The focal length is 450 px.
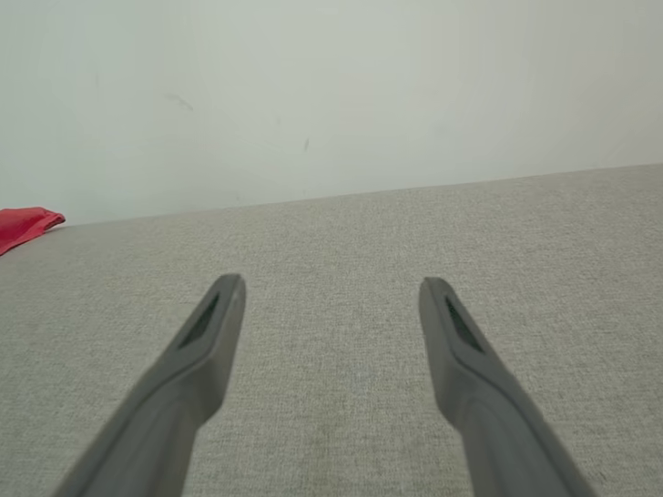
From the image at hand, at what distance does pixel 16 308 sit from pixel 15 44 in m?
0.431

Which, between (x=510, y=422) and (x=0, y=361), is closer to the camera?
(x=510, y=422)

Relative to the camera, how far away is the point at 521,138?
59.1cm

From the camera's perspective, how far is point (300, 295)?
291 millimetres

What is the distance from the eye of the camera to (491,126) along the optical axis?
0.584 m

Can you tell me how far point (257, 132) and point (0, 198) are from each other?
433 mm

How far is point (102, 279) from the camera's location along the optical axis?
346 mm

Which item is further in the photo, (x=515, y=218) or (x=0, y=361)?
(x=515, y=218)

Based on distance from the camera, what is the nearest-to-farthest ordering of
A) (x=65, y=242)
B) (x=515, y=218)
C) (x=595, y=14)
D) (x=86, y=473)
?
(x=86, y=473) → (x=515, y=218) → (x=65, y=242) → (x=595, y=14)

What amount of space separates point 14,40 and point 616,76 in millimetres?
767

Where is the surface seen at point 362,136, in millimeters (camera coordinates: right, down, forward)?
(41, -152, 604)

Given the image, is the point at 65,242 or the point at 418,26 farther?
the point at 418,26

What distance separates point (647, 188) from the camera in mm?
363

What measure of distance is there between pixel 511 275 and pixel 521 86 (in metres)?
0.371

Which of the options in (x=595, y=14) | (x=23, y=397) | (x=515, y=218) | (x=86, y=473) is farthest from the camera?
(x=595, y=14)

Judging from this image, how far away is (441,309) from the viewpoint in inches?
3.81

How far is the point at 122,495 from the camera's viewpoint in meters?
0.062

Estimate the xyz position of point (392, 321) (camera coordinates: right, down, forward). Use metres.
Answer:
(0.035, 0.042, 0.260)

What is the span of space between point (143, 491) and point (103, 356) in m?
0.235

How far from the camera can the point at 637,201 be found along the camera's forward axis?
345 mm

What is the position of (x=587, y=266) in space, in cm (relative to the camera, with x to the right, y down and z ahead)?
(16.0, 1.1, 28.1)

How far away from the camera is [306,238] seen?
1.168 ft

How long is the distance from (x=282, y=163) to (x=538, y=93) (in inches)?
13.70
